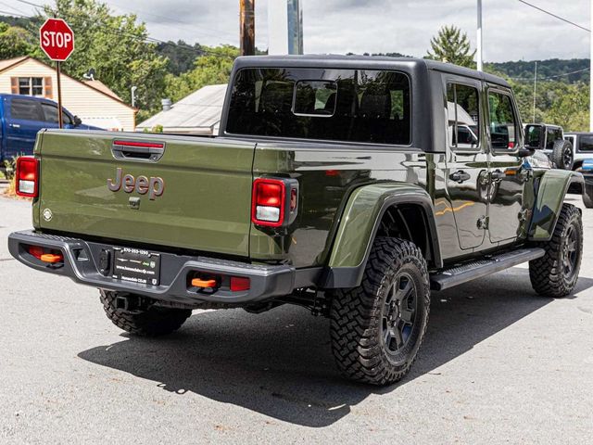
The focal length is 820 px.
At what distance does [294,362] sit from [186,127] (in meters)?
59.0

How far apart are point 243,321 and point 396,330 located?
1.91 meters

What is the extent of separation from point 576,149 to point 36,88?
134ft

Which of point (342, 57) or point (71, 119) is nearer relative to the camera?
point (342, 57)

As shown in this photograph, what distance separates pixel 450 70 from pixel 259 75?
146 cm

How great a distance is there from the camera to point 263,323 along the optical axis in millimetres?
6594

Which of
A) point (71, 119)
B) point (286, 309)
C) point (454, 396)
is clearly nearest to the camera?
point (454, 396)

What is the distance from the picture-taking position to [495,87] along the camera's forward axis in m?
6.78

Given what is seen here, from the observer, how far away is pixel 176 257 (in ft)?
14.3

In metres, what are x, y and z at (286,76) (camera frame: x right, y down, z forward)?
(-0.07, -1.10, 6.17)

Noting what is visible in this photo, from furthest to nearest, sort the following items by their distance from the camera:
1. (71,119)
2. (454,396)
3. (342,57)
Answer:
(71,119)
(342,57)
(454,396)

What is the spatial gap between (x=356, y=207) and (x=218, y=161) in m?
0.84

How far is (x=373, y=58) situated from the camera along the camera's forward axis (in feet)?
19.2

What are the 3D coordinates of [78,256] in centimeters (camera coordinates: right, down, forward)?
(-125, 19, 470)

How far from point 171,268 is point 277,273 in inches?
24.8

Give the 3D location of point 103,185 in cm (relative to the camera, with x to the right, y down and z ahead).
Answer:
(-109, -21, 463)

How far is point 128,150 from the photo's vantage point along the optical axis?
14.8 ft

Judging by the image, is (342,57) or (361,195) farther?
(342,57)

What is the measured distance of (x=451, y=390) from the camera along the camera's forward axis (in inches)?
192

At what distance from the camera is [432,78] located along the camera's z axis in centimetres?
572

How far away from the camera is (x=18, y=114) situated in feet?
64.0

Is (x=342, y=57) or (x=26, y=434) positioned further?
(x=342, y=57)

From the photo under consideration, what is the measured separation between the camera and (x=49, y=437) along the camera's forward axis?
3.99m
